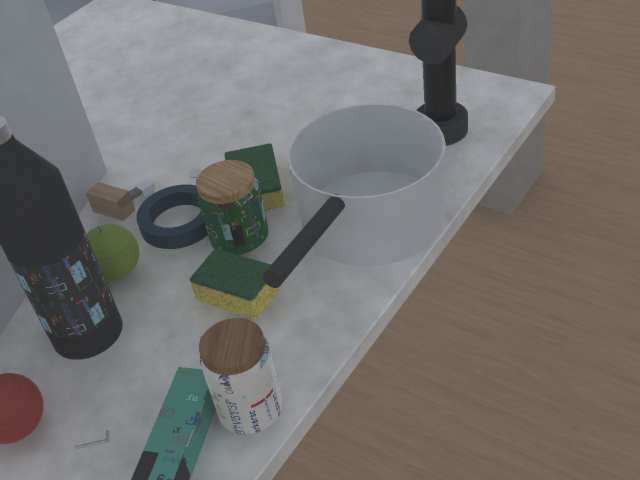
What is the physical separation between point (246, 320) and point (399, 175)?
1.359 ft

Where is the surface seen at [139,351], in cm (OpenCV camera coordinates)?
(-21.7, 13.4, 99.5)

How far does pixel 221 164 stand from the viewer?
1.078 m

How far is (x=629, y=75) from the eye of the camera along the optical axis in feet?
9.680

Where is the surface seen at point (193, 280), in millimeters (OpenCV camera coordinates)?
(-155, 50, 1017)

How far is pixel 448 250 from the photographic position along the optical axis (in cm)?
240.4

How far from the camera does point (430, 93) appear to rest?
118.2cm

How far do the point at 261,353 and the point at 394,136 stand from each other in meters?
0.437

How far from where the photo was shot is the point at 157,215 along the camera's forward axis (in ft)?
3.873

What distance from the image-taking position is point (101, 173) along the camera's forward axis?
1263mm

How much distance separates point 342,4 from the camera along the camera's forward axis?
142.76 inches

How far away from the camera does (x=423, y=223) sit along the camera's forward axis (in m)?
1.035

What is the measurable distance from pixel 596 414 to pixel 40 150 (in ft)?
4.651

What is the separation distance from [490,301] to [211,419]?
1454 mm

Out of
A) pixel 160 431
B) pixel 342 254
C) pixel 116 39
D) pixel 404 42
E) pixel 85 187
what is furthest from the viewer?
pixel 404 42

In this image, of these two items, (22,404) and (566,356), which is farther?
(566,356)

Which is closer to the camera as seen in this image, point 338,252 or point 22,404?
point 22,404

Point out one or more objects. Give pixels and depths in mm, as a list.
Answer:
- jar (232, 207): 1040 mm
